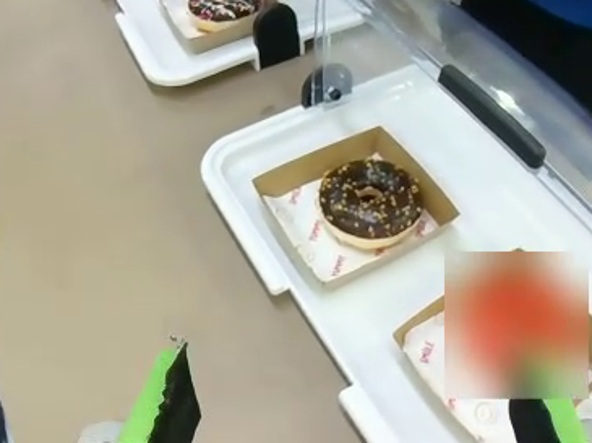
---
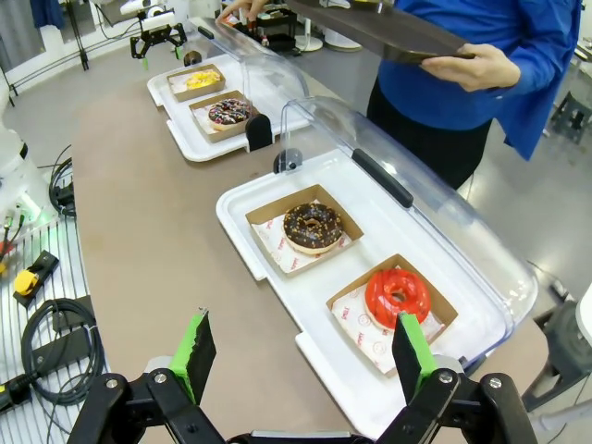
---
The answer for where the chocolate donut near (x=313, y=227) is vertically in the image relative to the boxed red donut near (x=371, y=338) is up.
